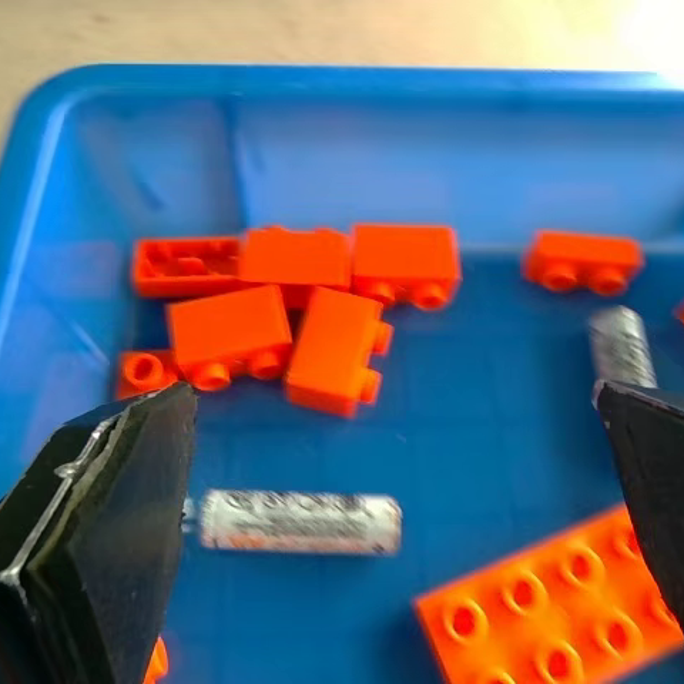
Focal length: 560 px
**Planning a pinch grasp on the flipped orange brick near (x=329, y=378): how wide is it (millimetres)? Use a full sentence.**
Width-wise, the flipped orange brick near (x=329, y=378) comes in at 19 millimetres.

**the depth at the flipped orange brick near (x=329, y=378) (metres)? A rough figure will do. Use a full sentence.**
From where the picture was taken, the flipped orange brick near (x=329, y=378) is about 0.14 metres away.

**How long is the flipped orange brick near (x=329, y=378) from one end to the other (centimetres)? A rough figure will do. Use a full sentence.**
Tip to tip, the flipped orange brick near (x=329, y=378) measures about 3 centimetres.

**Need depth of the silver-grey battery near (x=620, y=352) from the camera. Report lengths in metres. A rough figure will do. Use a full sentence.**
The estimated depth of the silver-grey battery near (x=620, y=352) from the camera is 0.16 metres.

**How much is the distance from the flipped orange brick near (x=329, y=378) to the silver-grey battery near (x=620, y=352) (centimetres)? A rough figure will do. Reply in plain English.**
Straight-line distance, the flipped orange brick near (x=329, y=378) to the silver-grey battery near (x=620, y=352): 8 centimetres.

